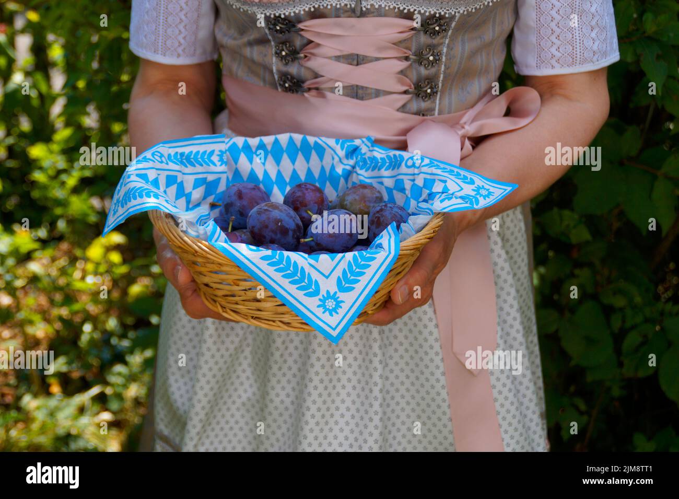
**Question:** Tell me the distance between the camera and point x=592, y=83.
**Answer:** The depth is 42.7 in.

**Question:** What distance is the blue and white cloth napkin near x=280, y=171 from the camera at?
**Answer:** I'd estimate 41.3 in.

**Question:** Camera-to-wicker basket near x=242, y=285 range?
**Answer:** It's roughly 35.8 in from the lens.

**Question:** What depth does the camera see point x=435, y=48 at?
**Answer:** I'd estimate 40.8 in.

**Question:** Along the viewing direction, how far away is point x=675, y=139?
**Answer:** Around 52.4 in.

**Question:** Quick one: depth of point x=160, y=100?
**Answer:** Looks like 44.5 in.

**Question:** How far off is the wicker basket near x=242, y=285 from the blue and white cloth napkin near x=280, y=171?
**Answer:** Just about 6.9 in.

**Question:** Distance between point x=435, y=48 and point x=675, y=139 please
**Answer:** Best guess: 17.1 in.

